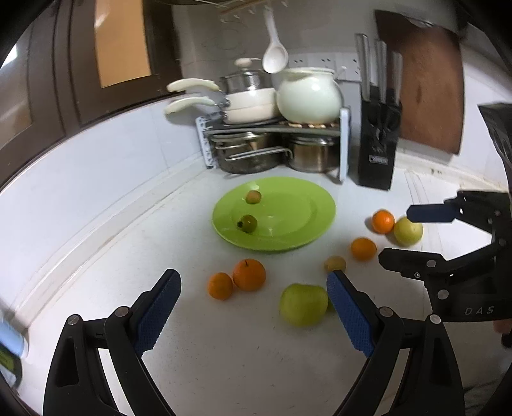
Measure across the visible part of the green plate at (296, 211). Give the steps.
Physical size ≈ 21.1 cm
Opposite edges: (212, 214), (335, 214)
Size in pixels = 335 - 212 = 123 px
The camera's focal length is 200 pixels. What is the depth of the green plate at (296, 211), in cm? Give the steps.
Depth = focal length · physical size / size in pixels = 200 · 21.1 / 123 = 34.3 cm
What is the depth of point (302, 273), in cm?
24.4
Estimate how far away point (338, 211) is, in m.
0.339
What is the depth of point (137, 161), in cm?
39.9
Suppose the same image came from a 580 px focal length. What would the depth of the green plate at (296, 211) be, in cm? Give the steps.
Depth = focal length · physical size / size in pixels = 580 · 21.1 / 123 = 99.5 cm
